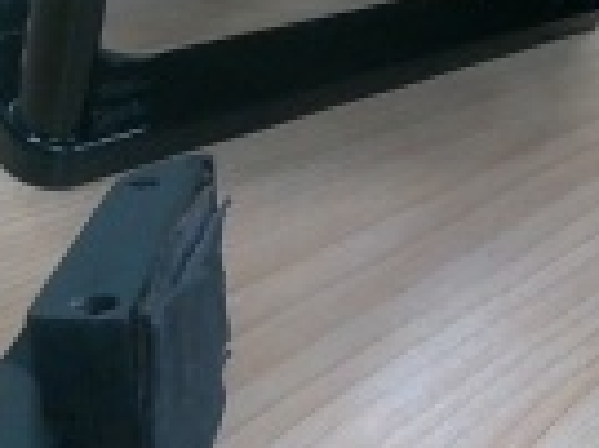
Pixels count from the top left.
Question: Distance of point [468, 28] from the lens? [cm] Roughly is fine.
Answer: 35 cm.

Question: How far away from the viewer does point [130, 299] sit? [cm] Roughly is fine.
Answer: 8 cm.

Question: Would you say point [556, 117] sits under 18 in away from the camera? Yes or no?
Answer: Yes.

